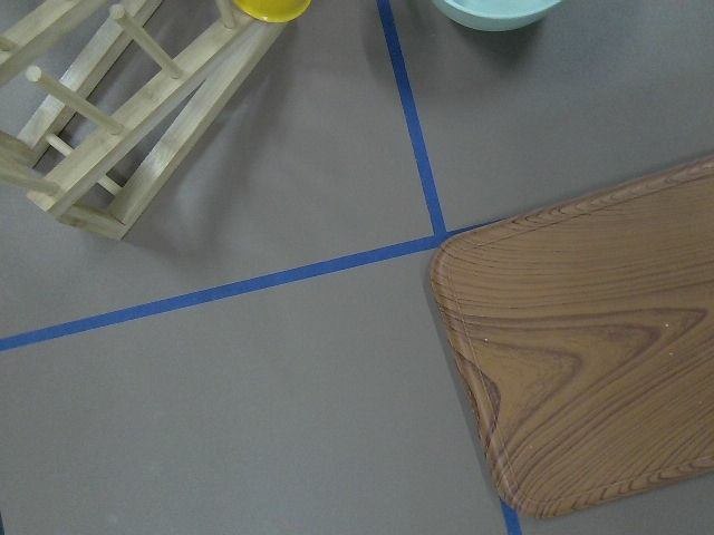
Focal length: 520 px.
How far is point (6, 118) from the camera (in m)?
0.45
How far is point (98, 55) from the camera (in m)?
0.43
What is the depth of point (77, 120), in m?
0.44
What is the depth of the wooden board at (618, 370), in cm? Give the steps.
True size ≈ 21.4 cm
Endpoints: (566, 202), (654, 486)
Size in pixels = sqrt((654 - 566)^2 + (486 - 202)^2) = 297 px
Distance = focal length * true size / size in pixels = 520 * 21.4 / 297 = 37.5 cm
